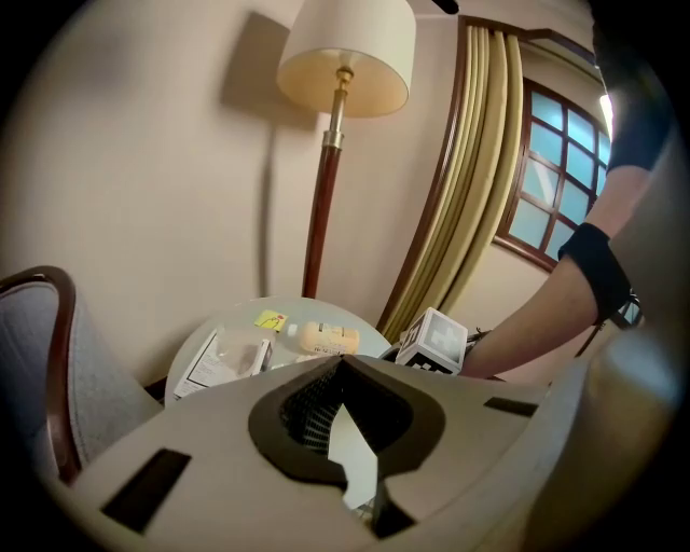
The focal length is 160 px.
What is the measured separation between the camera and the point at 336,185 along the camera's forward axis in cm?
78.5

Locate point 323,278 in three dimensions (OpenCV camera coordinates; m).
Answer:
(-0.102, 0.029, 1.008)

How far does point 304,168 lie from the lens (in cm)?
72.1

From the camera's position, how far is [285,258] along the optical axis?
0.897m

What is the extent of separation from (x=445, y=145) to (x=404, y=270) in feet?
1.859

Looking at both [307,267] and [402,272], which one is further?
[402,272]

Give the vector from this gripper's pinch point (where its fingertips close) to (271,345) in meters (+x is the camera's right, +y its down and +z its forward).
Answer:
(-0.168, 0.113, 0.231)

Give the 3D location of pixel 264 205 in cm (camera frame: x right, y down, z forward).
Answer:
(-32.7, -29.8, 63.7)

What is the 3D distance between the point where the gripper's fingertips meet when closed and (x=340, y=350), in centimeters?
23.9

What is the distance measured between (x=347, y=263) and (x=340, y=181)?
0.438 metres

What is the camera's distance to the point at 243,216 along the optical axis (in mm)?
573

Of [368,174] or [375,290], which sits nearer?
[368,174]

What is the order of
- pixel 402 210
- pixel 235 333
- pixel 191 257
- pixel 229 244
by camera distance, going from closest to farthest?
pixel 235 333
pixel 191 257
pixel 229 244
pixel 402 210

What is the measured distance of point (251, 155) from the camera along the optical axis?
479 millimetres

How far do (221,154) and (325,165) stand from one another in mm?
351

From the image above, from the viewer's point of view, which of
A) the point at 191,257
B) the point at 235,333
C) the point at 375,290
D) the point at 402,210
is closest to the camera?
the point at 235,333

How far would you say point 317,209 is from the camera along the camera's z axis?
50.7 cm

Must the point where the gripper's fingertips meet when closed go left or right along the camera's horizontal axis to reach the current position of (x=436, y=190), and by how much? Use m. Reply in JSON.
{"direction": "right", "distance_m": 0.379}

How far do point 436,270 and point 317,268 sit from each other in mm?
552

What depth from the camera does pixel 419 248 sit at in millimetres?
676

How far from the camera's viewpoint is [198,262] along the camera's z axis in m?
0.481

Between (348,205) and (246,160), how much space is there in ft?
1.647

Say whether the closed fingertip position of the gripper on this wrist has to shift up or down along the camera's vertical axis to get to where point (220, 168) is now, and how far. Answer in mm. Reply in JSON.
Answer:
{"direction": "up", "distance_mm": 405}

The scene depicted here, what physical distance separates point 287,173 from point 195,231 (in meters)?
0.460

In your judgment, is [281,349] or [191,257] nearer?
[281,349]

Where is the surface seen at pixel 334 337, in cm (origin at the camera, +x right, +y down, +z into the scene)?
(-1.2, 13.8, 33.5)

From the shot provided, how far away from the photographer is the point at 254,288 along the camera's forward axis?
30.88 inches
